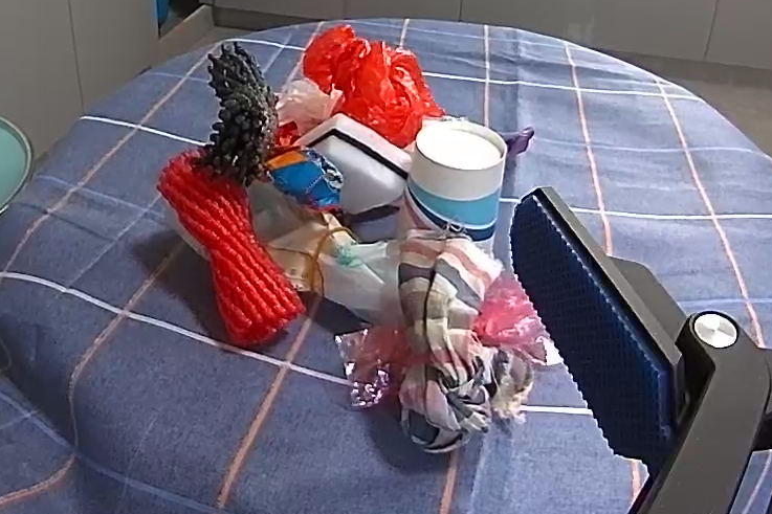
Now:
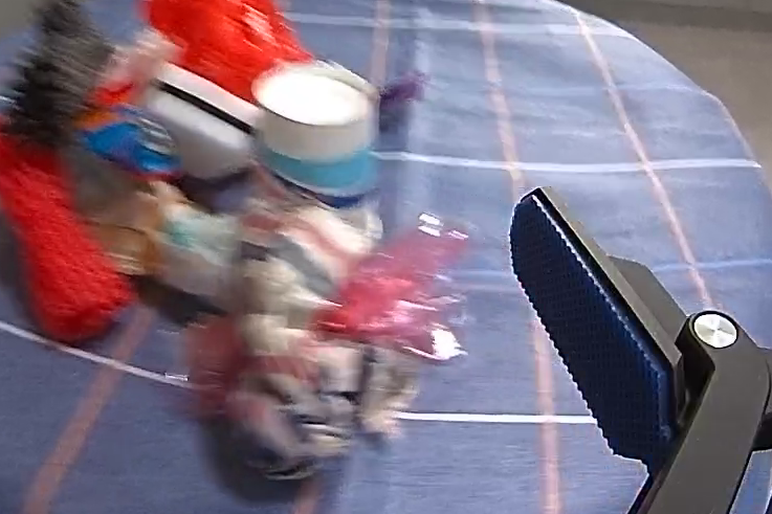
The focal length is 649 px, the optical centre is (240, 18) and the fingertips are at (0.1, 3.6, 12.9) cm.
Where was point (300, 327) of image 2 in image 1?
[465, 328]
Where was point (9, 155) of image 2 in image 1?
[200, 186]
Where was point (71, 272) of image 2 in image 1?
[254, 288]
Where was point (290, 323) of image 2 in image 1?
[456, 326]
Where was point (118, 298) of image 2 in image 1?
[292, 310]
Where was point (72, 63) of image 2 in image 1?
[264, 110]
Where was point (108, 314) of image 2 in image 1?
[283, 323]
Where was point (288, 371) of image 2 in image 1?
[458, 361]
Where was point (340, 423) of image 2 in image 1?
[486, 407]
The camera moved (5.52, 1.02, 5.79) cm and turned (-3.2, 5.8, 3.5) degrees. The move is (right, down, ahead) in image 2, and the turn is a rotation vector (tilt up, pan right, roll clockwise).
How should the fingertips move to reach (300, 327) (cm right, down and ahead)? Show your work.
In image 1: (465, 328)
Lens distortion: too large to triangulate
Depth ~ 19.1 cm
Right of the camera ~ 1.9 cm
Down from the camera ~ 9.9 cm
Offset = (right, down, depth) - fingertips = (1.9, 9.9, 19.1) - (0.1, 3.6, 12.9) = (1.8, 6.3, 6.2) cm
Between the fingers? no
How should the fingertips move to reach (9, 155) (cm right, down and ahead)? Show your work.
In image 1: (200, 186)
Lens distortion: too large to triangulate
Depth ~ 27.8 cm
Right of the camera ~ -10.5 cm
Down from the camera ~ 6.3 cm
Offset = (right, down, depth) - fingertips = (-10.5, 6.3, 27.8) - (0.1, 3.6, 12.9) = (-10.6, 2.7, 14.9) cm
Between the fingers? no
